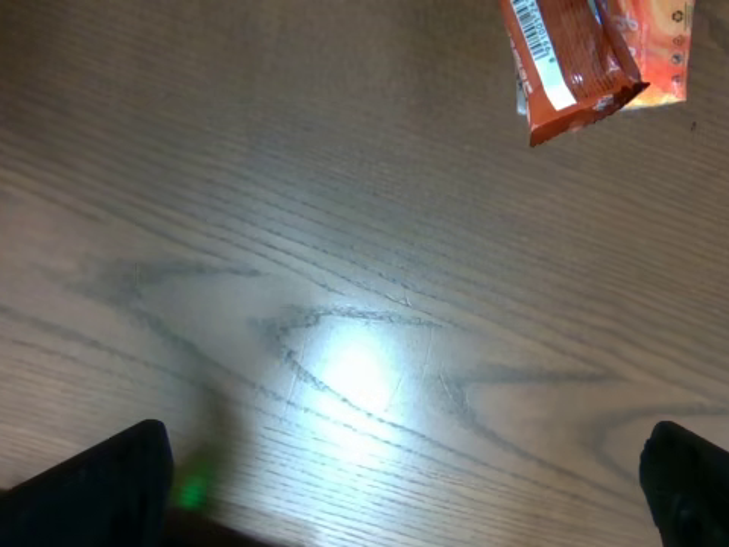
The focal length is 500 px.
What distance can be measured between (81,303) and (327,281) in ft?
0.462

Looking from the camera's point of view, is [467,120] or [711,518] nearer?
[711,518]

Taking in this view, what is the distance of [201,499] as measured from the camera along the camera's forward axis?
1.089ft

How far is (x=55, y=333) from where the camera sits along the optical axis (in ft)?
0.979

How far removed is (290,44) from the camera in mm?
241

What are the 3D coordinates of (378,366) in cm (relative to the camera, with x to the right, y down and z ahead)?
(0.9, 5.5, 29.3)

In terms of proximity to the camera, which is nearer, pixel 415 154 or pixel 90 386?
pixel 415 154

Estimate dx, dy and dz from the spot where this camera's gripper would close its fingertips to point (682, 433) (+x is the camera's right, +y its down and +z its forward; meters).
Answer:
(0.048, -0.006, -0.015)

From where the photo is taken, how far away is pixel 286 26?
0.783 ft

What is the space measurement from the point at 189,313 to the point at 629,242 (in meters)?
0.250

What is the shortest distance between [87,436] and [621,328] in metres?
0.334

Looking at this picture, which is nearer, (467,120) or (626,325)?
(467,120)

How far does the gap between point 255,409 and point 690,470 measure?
265 mm

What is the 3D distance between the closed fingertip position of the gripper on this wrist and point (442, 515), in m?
0.268

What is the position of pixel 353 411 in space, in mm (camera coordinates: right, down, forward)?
(-6, 84, 304)

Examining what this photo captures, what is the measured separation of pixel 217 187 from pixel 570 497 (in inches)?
11.52

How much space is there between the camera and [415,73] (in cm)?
24.1

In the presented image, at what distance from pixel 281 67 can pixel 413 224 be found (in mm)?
102

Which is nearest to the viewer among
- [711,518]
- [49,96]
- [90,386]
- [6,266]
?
[711,518]

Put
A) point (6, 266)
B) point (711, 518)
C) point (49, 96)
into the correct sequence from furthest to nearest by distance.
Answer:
point (6, 266) → point (49, 96) → point (711, 518)

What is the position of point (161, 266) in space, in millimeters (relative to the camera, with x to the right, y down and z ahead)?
(-111, -4, 281)

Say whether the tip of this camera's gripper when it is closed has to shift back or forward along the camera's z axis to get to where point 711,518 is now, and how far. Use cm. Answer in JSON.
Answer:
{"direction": "back", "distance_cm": 2.4}

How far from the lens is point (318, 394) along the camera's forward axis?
30.1 centimetres

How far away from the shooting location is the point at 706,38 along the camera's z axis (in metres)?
0.226

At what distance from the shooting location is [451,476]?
31.5 centimetres

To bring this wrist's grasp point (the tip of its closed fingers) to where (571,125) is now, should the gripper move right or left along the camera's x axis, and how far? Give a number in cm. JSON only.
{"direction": "right", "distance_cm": 8.2}

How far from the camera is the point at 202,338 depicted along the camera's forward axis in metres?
0.294
